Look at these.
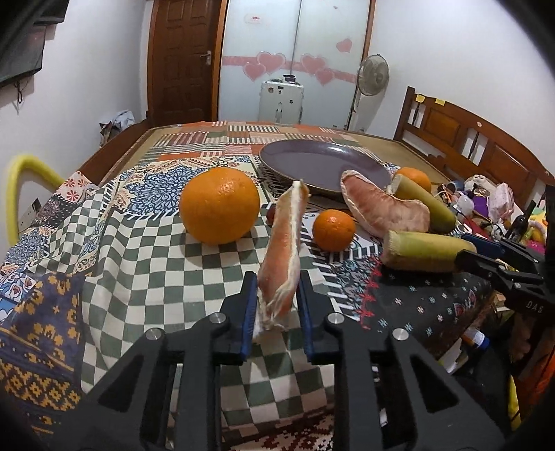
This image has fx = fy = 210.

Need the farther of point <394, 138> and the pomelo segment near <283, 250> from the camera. Point <394, 138>.
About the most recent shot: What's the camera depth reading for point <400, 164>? 102.1cm.
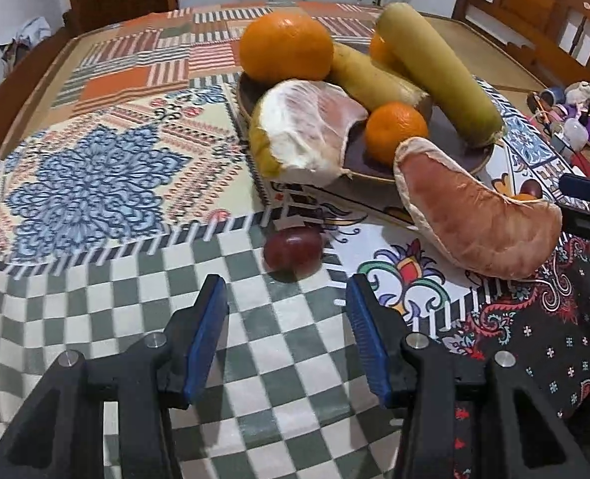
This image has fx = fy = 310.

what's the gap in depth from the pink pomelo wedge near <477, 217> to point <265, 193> 4.6cm.
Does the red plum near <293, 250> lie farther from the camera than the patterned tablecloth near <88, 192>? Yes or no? No.
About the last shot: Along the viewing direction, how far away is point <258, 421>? 10.5cm.
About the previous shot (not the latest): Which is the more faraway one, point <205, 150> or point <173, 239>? Point <205, 150>.
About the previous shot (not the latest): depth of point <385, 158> 106.0cm.
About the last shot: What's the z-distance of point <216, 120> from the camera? 20.9cm.
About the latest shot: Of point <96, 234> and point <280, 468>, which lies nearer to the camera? Point <280, 468>.
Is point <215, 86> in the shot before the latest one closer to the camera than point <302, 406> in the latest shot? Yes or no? No.
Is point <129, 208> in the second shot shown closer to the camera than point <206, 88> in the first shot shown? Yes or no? Yes.
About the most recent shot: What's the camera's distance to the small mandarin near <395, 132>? 14.9cm.
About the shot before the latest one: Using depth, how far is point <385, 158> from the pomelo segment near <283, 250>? 119.2cm.
